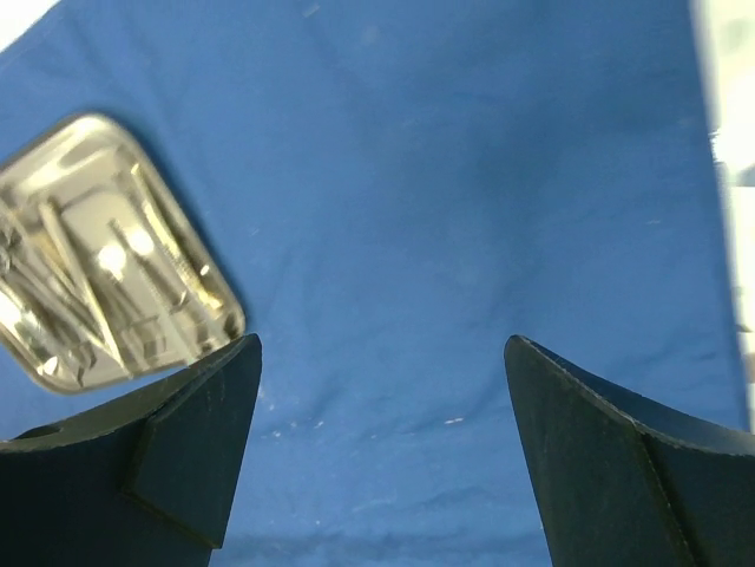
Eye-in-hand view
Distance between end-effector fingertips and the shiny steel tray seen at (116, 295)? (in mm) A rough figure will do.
252

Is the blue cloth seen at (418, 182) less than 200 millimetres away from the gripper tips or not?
Yes.

